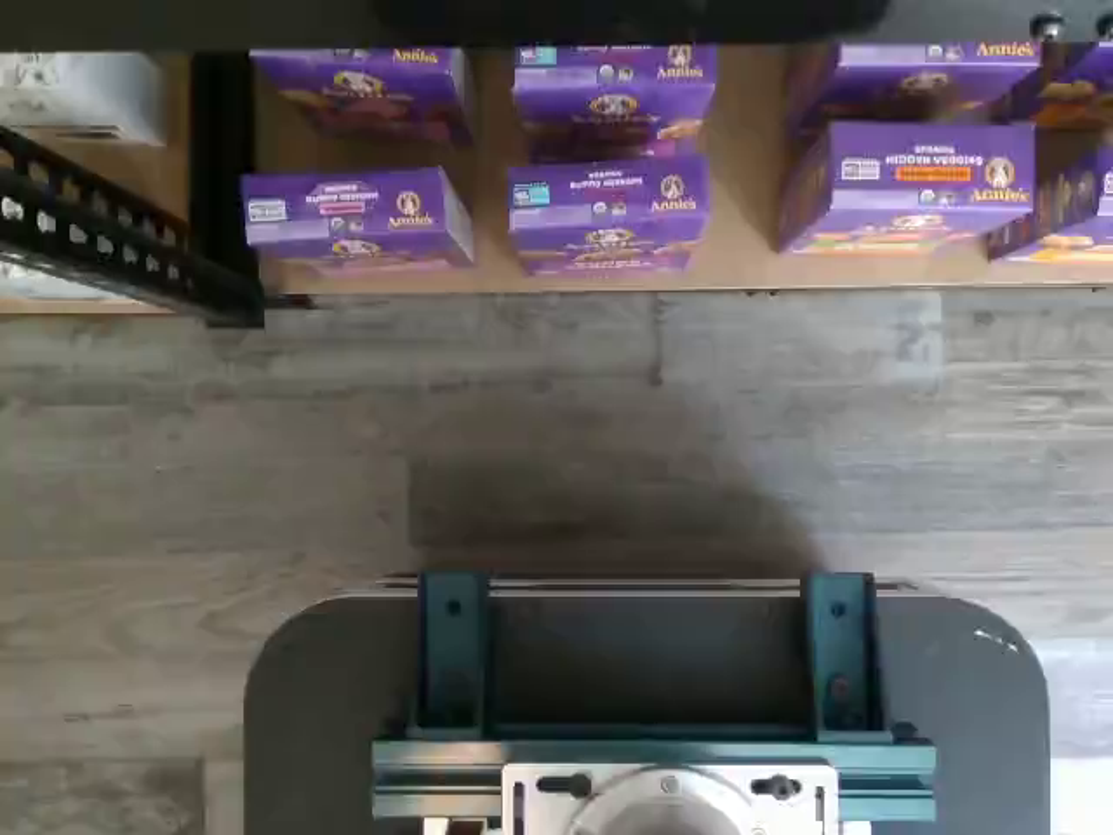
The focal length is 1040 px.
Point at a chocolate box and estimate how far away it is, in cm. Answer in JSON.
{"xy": [635, 213], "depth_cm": 72.0}
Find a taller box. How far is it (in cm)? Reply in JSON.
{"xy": [593, 103], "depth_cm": 73.9}
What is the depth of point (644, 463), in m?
0.990
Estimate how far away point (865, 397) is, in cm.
98.4
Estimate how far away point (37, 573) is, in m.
1.008
